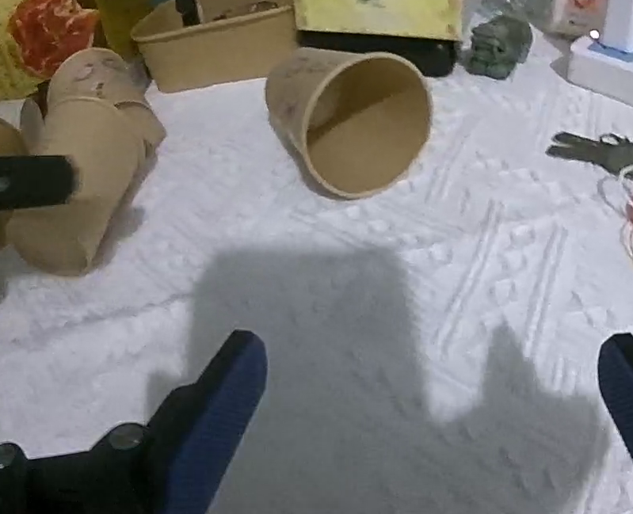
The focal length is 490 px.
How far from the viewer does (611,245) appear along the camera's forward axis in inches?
7.53

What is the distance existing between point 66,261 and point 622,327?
0.889 ft

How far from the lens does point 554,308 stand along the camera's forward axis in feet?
0.588

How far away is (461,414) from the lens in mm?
161

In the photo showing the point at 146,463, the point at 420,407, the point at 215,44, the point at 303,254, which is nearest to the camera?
the point at 146,463

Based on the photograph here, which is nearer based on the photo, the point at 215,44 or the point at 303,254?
the point at 303,254

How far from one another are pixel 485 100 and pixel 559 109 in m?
0.050

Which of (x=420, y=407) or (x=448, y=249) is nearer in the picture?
(x=420, y=407)

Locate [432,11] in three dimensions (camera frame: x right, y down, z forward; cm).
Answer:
(6.9, -15.7, 27.6)

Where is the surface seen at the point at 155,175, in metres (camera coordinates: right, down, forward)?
(-0.107, -0.050, 0.304)

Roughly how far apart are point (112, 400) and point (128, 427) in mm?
130

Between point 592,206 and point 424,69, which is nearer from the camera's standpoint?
point 592,206

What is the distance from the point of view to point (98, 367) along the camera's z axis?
20.9 cm

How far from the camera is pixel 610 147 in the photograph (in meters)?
0.230

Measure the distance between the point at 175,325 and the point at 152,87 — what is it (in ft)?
0.894

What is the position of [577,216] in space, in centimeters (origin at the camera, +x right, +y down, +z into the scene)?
(12.4, -1.8, 20.8)

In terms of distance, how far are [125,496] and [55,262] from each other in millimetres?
215

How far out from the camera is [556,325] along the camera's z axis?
0.173 m

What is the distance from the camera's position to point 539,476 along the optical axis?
0.451 ft

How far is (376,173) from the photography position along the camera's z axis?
0.825 feet

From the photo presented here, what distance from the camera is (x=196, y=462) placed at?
0.082m

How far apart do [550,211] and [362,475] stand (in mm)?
151

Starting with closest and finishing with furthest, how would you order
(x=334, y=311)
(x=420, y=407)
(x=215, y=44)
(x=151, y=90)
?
(x=420, y=407) < (x=334, y=311) < (x=215, y=44) < (x=151, y=90)
